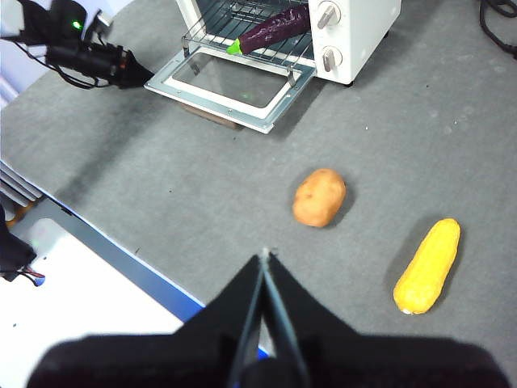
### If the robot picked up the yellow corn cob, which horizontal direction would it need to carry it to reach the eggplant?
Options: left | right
left

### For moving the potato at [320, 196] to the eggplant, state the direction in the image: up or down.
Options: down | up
up

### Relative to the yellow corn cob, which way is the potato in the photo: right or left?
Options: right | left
left

